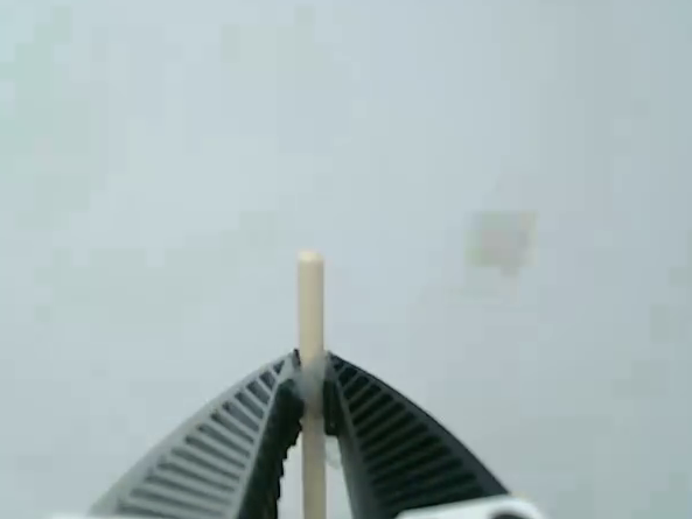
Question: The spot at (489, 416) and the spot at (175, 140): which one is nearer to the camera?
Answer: The nearer one is the spot at (175, 140).

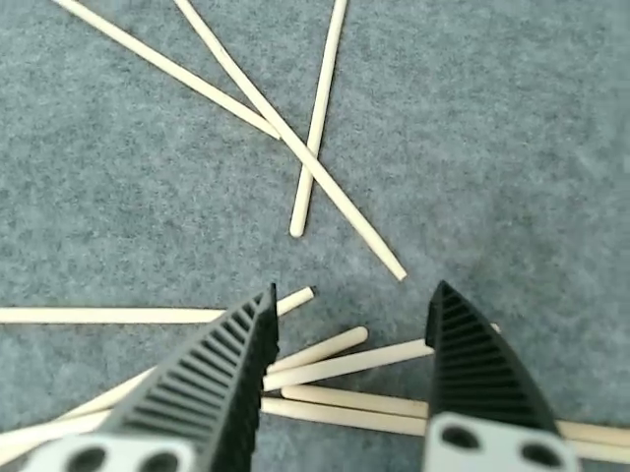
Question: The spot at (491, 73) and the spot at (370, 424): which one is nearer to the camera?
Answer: The nearer one is the spot at (370, 424).

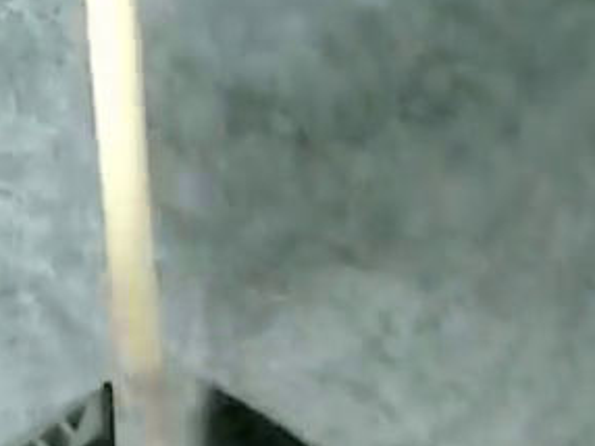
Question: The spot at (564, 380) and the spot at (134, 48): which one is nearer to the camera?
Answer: The nearer one is the spot at (134, 48).

